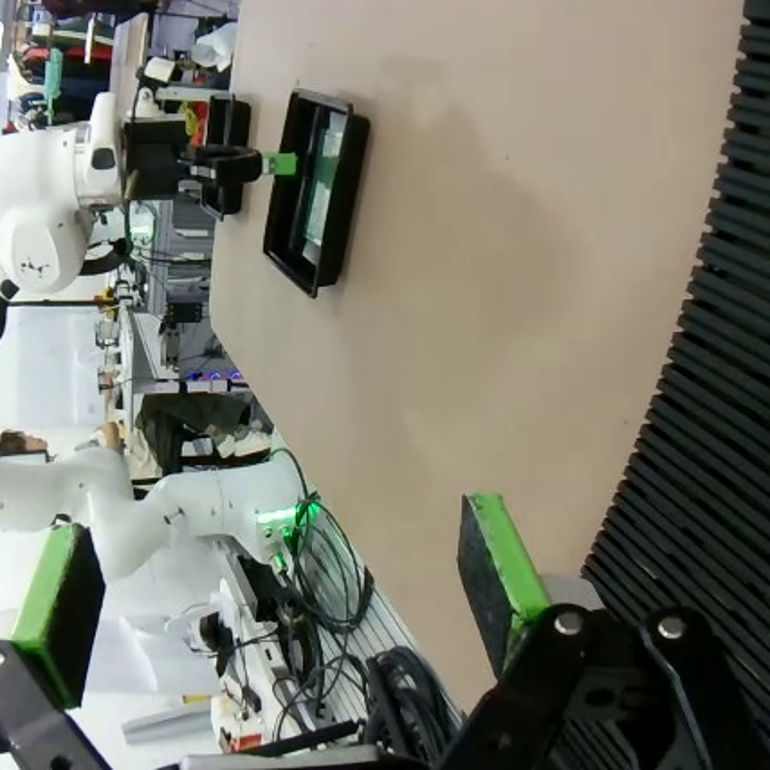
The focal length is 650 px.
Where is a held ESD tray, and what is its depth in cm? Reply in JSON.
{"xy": [348, 179], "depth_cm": 59.3}
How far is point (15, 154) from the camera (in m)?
0.592
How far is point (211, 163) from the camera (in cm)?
63.5
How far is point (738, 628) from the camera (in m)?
0.224
